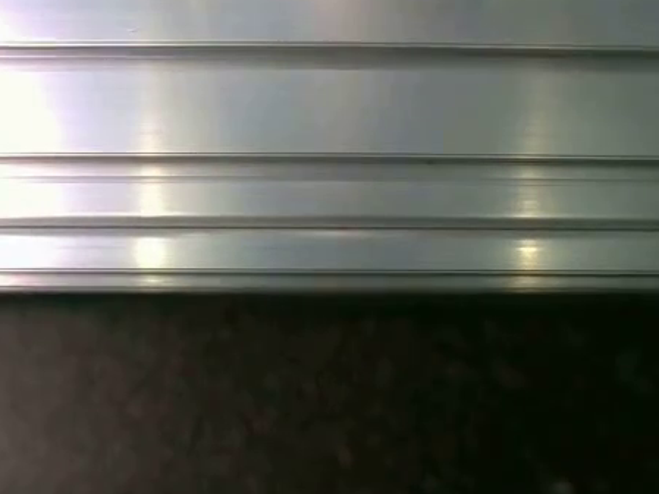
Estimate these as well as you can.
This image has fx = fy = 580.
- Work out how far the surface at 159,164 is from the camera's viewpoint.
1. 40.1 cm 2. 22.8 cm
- 2. 22.8 cm
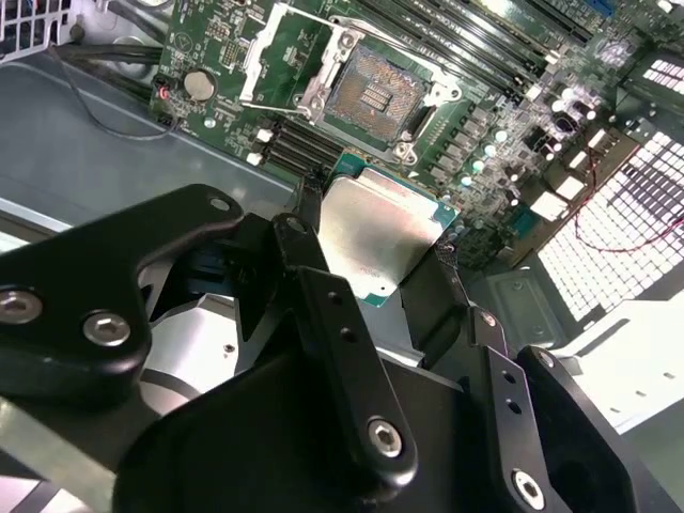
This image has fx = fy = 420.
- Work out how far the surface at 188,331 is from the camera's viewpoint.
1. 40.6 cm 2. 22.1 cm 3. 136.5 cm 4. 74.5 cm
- 1. 40.6 cm
